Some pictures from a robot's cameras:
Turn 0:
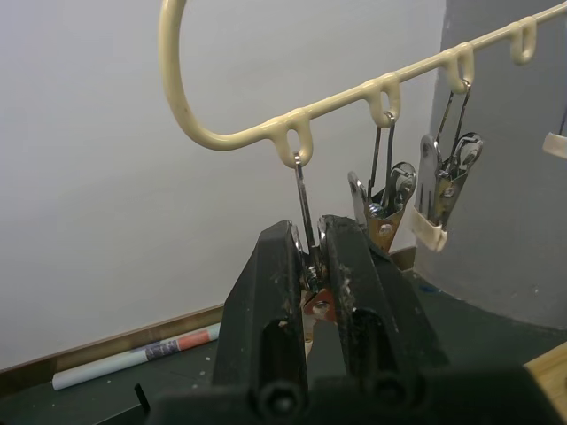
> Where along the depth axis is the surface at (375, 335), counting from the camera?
6.5 cm
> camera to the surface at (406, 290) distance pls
7.1 cm
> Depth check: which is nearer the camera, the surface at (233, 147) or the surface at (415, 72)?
The surface at (233, 147)
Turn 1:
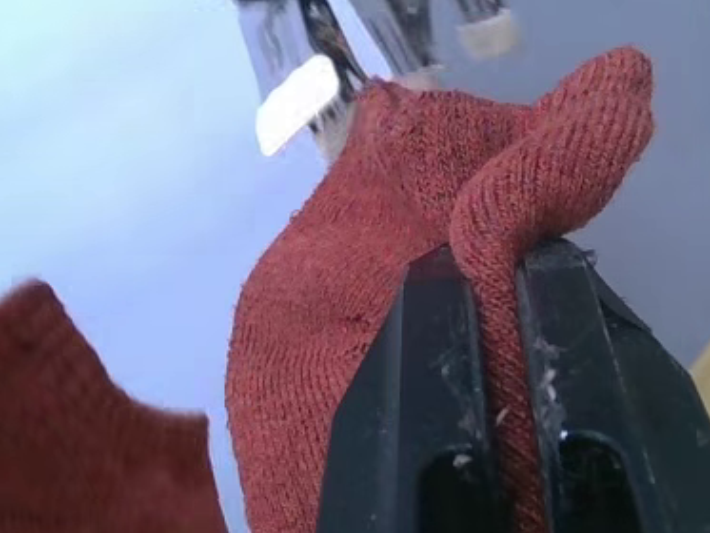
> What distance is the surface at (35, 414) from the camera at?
18.0 cm
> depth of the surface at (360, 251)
11.9 cm
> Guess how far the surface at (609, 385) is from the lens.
6.6 cm
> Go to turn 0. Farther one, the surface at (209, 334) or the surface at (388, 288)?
The surface at (209, 334)
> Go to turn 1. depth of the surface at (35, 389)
18.0 cm
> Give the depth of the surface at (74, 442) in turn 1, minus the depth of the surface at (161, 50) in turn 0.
7.0 cm
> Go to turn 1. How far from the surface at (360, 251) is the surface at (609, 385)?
5.9 cm
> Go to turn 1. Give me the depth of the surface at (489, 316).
8.1 cm
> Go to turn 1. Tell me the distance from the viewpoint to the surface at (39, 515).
18.3 cm
